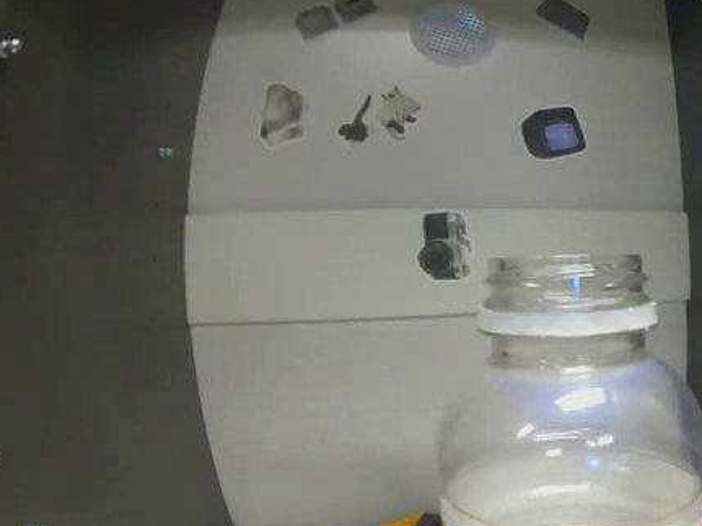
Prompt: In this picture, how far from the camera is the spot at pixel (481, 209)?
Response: Approx. 0.323 meters

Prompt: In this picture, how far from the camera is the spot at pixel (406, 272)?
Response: Approx. 0.317 meters

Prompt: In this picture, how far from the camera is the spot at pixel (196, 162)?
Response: Approx. 0.336 meters

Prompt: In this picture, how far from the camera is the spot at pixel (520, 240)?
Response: Approx. 0.316 meters

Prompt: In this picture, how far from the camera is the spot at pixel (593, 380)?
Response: Approx. 0.093 meters

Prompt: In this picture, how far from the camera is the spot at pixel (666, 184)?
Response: Approx. 0.318 meters

